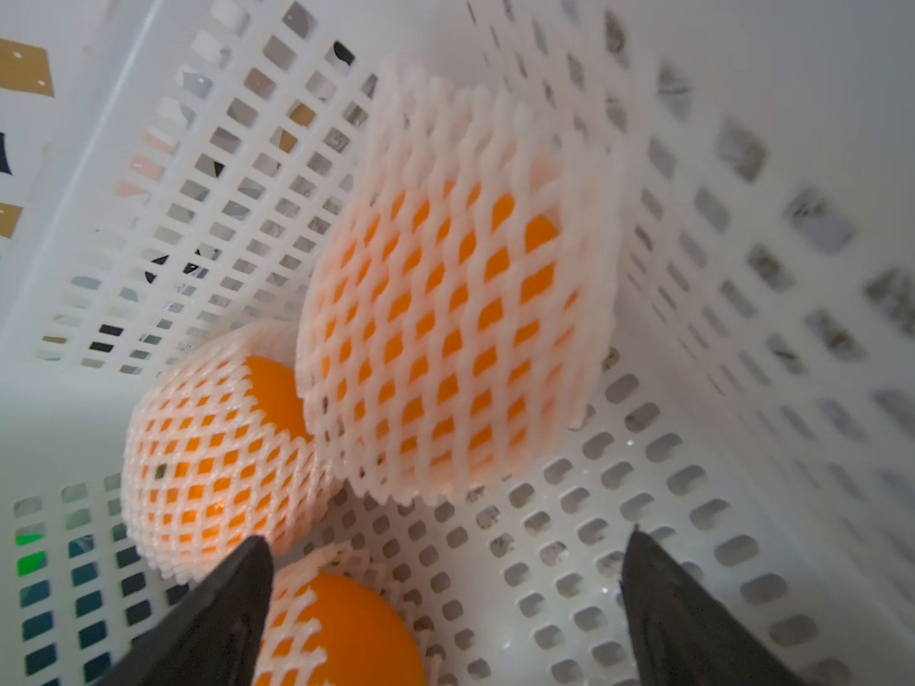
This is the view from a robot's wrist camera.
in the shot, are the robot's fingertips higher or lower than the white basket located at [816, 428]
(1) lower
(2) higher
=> (1) lower
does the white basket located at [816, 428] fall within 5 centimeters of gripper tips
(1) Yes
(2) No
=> (2) No
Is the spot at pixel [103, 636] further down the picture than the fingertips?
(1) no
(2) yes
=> (2) yes
